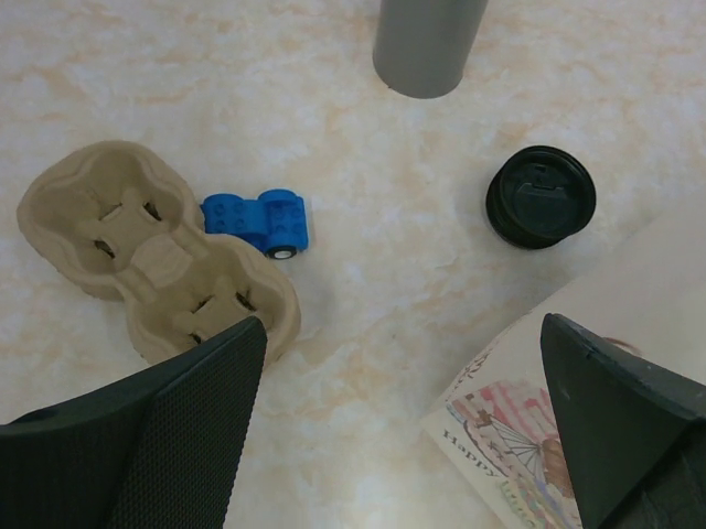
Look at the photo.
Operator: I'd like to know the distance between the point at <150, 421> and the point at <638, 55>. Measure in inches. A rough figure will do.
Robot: 27
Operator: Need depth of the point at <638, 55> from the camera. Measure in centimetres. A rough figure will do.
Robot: 57
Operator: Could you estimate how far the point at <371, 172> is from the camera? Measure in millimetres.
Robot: 487
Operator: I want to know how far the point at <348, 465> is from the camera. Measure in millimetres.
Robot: 389
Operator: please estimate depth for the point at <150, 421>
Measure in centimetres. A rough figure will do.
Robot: 9
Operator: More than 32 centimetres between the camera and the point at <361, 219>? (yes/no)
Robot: Yes.
